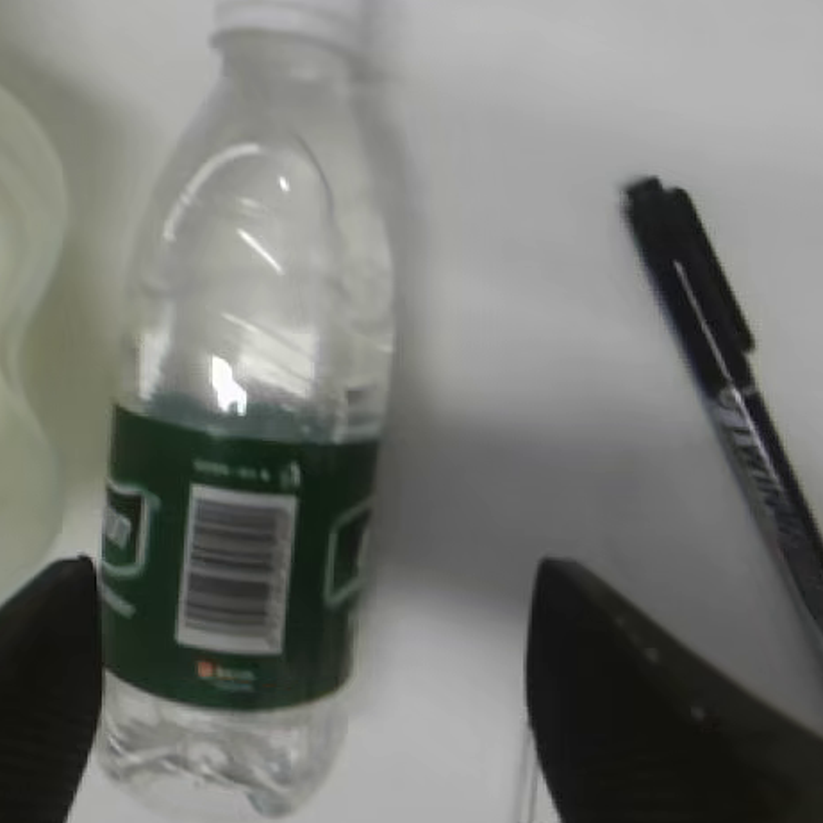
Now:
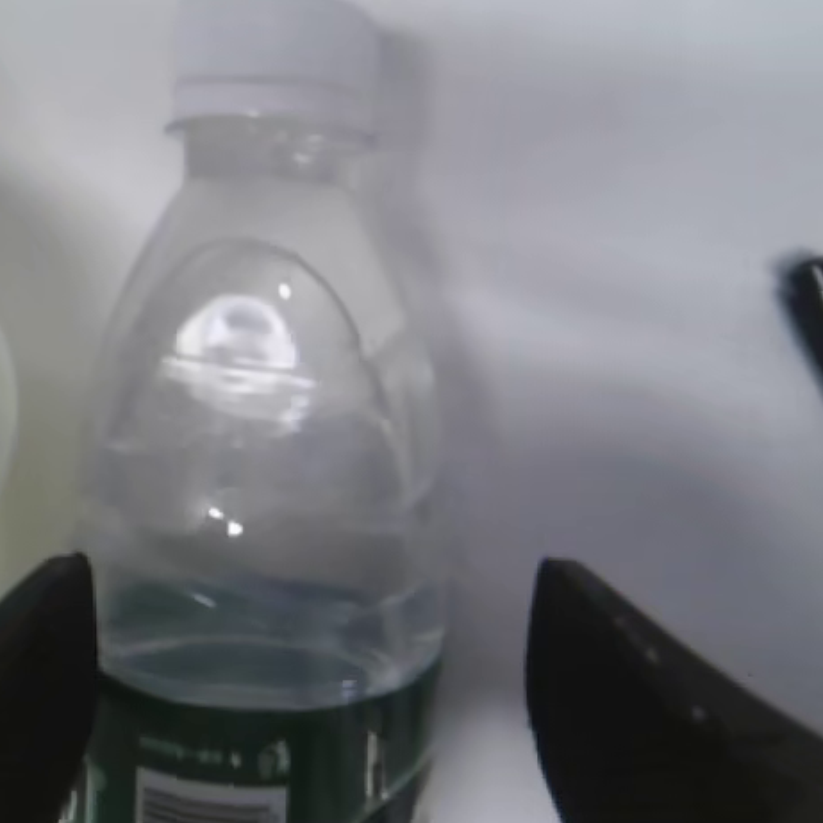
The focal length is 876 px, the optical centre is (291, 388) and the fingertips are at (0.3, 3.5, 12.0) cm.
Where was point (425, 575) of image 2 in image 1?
[372, 373]
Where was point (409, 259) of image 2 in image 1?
[377, 155]
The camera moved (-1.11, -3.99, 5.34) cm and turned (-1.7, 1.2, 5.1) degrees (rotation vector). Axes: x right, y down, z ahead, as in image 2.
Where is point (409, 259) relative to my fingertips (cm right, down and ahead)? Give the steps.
Same point in image 1: (377, 155)
Lens distortion: small
With the camera's turn undone = (377, 155) rotated by (1.7, -1.2, -5.1) degrees = (337, 121)
Disparity in y = 121 - 259 = -138 px
Pixels from centre = 121 - 388 = -267 px
Depth = (focal length * move down - pixels from centre * move ahead) / disparity = (876 * (-3.99) - (-267) * 5.34) / (-138) = (-3495.24 - (-1425.78)) / (-138) = -2069.46 / (-138) = 15.0 cm
Right of the camera = (x - centre x) * depth / focal length = (409 - 291) * 15.0 / 876 = 2.0 cm
Down from the camera = (y - centre y) * depth / focal length = (259 - 388) * 15.0 / 876 = -2.2 cm
From the fingertips = (right, down, depth) - fingertips = (2.0, -2.2, 15.0) - (0.3, 3.5, 12.0) = (1.7, -5.7, 3.0) cm
Would closing now pinch that exact spot? no
